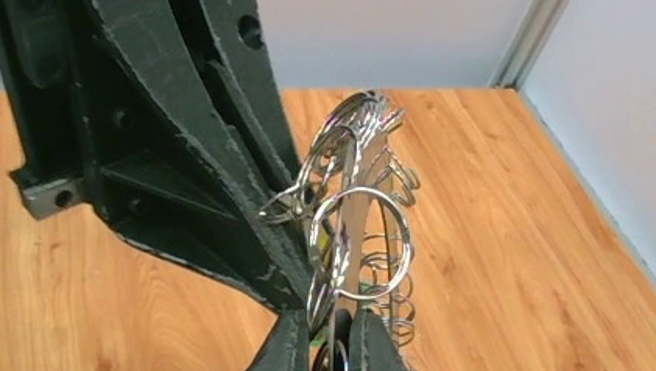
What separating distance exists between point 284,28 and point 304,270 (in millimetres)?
692

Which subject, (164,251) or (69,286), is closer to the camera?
(164,251)

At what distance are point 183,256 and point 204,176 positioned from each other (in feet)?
0.10

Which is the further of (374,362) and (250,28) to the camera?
(250,28)

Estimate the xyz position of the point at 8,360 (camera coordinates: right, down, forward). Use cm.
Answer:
(-24.8, 13.6, 50.6)

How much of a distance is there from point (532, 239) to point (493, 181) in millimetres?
91

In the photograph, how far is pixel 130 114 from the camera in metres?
0.19

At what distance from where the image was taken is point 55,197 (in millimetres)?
206

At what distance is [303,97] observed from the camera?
83.1 centimetres

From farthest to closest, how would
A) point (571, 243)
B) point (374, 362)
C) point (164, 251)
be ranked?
point (571, 243)
point (164, 251)
point (374, 362)

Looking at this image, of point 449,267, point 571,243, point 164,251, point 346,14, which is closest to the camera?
point 164,251

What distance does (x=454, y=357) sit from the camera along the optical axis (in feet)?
2.00

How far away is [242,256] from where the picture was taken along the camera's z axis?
18.3cm

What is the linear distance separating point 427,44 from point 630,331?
449 mm

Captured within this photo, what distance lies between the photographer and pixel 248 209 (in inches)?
6.78

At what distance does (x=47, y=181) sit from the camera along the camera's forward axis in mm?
202

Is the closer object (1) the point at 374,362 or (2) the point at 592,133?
(1) the point at 374,362

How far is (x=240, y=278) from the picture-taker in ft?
0.62

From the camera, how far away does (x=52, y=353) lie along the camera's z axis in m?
0.52

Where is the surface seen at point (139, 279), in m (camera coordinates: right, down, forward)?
(-0.167, 0.084, 0.587)

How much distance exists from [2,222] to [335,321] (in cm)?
54.9

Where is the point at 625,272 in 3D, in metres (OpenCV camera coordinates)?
(0.338, 0.099, 0.751)

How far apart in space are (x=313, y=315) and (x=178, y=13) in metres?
0.09
